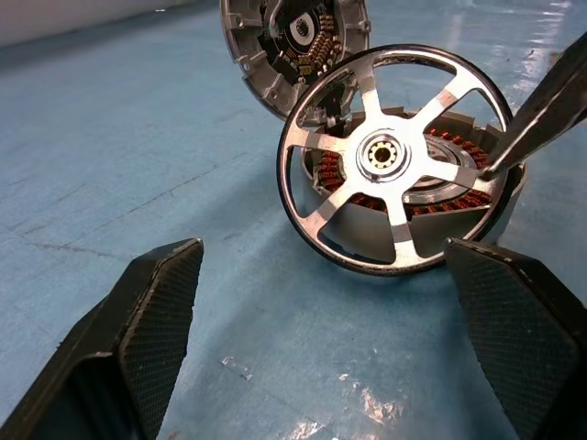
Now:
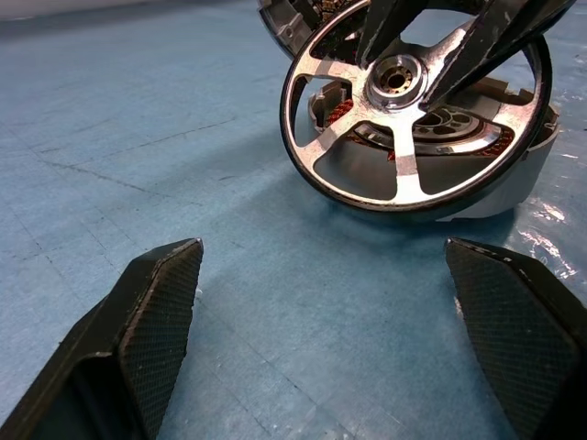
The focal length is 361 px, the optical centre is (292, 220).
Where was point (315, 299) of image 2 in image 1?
[348, 354]
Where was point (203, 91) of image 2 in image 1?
[173, 137]
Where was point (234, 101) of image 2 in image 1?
[209, 145]
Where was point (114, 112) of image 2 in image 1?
[88, 174]
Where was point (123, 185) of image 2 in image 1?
[127, 261]
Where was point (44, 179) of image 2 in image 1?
[41, 265]
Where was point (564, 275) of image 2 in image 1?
hidden
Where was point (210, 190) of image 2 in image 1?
[217, 253]
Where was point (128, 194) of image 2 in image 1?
hidden
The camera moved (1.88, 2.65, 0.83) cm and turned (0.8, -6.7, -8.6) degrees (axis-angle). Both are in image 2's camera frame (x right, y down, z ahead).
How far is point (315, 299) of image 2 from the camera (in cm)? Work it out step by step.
In image 1: (348, 354)
Lens distortion: small
With the camera's turn undone = (348, 354) rotated by (-0.8, 6.7, 8.6) degrees = (371, 373)
Parallax in y = 373 - 299 = 74 px
Pixels from centre = 373 - 220 = 153 px
Depth = (focal length × move down - pixels from centre × move ahead) / parallax = (361 × 2.65 - 153 × 0.83) / 74 = (956.65 - 126.99) / 74 = 829.66 / 74 = 11.2 cm
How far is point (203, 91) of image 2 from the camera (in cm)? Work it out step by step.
In image 1: (173, 137)
Lens distortion: small
With the camera's turn undone = (173, 137) rotated by (-0.8, 6.7, 8.6) degrees = (231, 131)
Parallax in y = 131 - 91 = 40 px
Pixels from centre = 131 - 220 = -89 px
Depth = (focal length × move down - pixels from centre × move ahead) / parallax = (361 × 2.65 - (-89) × 0.83) / 40 = (956.65 - (-73.87)) / 40 = 1030.52 / 40 = 25.8 cm
